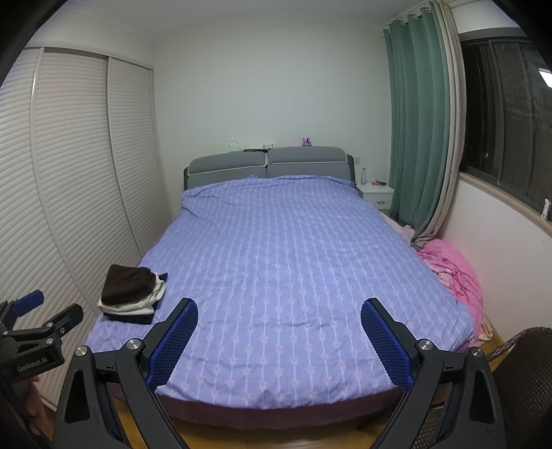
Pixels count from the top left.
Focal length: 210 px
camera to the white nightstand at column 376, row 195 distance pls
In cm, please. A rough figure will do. 216 cm from the camera.
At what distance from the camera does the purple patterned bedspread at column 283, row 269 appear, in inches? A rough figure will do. I'd say 40 in.
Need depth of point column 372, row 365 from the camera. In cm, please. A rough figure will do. That's 56 cm.
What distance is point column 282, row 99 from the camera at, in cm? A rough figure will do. It's roughly 195 cm from the lens.
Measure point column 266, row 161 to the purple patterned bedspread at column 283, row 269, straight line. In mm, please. Approximately 1411 mm.
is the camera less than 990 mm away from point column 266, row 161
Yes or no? No.
